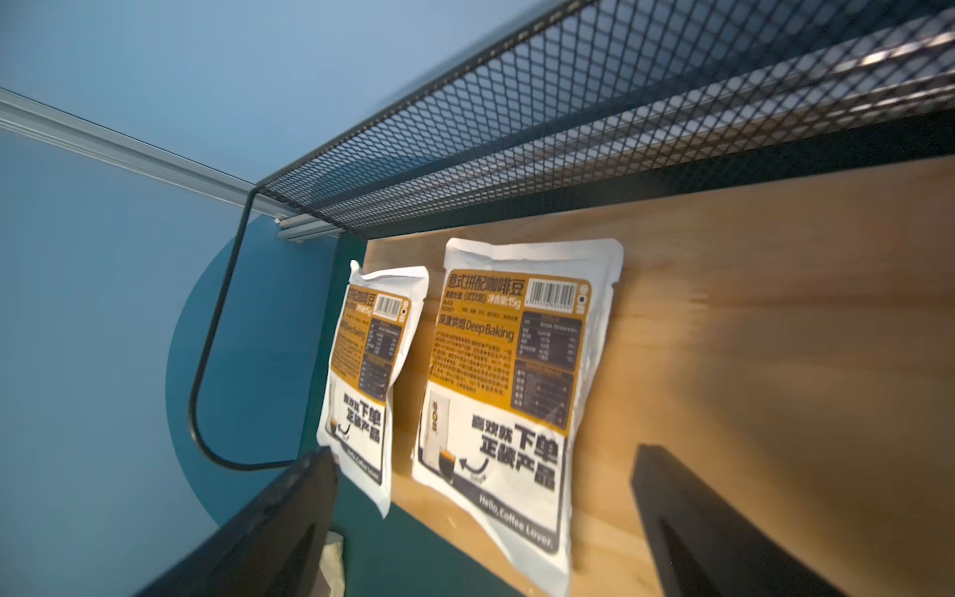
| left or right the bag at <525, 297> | Right. |
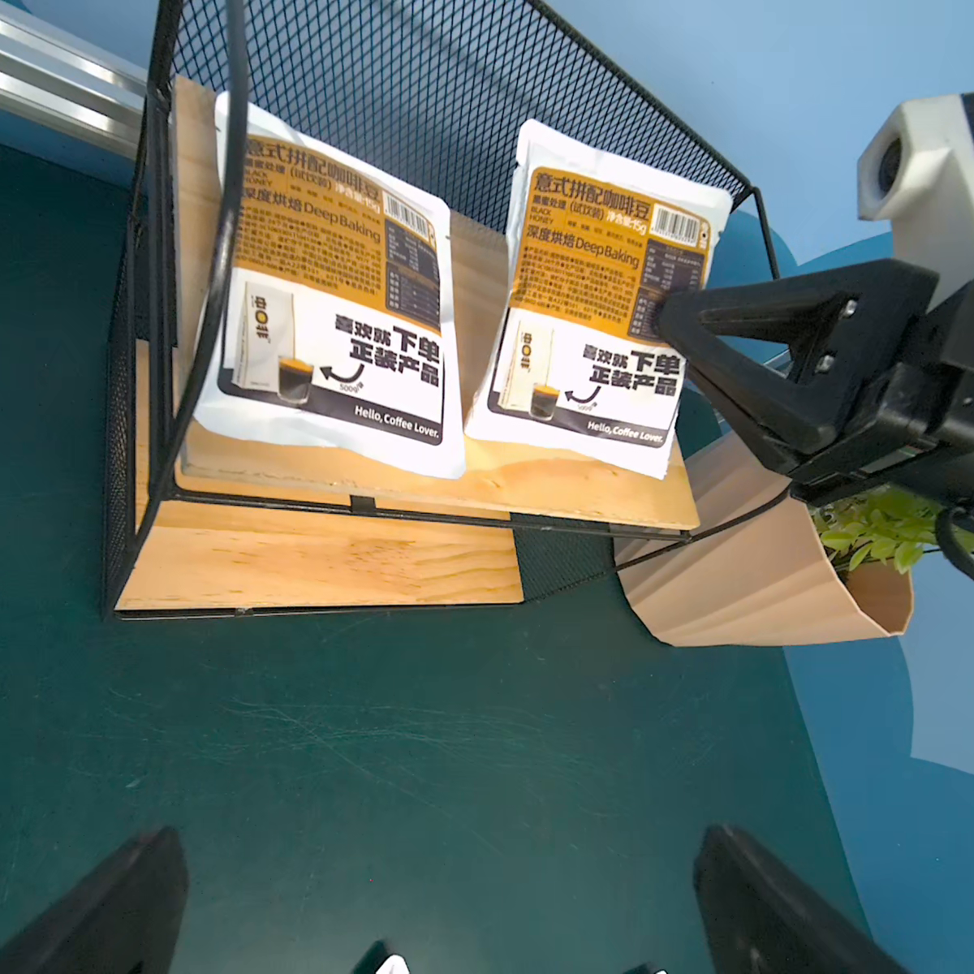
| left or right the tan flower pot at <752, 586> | Right. |
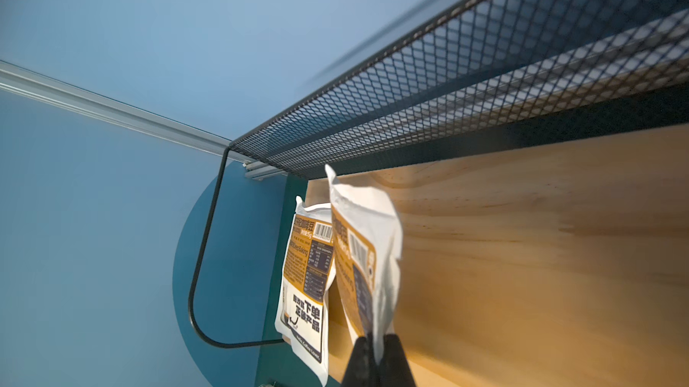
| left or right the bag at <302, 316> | Left. |
